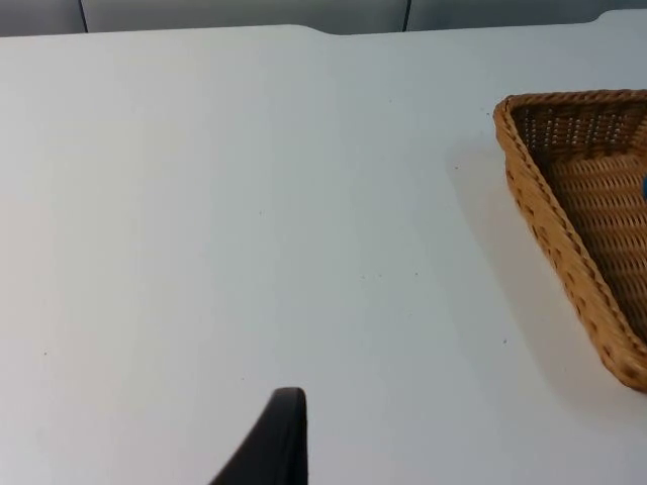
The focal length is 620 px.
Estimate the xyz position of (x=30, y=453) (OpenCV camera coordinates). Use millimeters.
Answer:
(-190, 128, 400)

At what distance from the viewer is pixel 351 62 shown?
723mm

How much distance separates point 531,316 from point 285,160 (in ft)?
0.89

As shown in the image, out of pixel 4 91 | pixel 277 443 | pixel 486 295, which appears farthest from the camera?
pixel 4 91

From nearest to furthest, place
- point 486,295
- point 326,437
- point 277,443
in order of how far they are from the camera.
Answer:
1. point 277,443
2. point 326,437
3. point 486,295

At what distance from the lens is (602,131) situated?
0.60 m

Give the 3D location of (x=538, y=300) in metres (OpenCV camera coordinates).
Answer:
(0.171, 0.038, 0.505)

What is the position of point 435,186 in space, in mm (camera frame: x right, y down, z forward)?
(102, -64, 590)

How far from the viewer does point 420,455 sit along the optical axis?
41.4 centimetres

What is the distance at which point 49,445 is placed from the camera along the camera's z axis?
1.327ft

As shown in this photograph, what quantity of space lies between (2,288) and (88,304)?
69 millimetres

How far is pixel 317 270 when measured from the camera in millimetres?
513

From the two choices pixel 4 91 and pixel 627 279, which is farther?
pixel 4 91

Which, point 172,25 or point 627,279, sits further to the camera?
point 172,25

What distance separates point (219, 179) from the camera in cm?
57.9

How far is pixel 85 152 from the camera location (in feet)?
1.95

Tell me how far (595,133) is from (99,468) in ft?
1.70

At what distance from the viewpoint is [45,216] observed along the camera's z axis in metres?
0.54

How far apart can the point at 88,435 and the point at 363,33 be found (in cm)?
63.5

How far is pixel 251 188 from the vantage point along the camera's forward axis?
573mm

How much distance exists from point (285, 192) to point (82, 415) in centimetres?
25.8

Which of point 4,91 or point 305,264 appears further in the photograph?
point 4,91

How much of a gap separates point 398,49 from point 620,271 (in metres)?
0.38
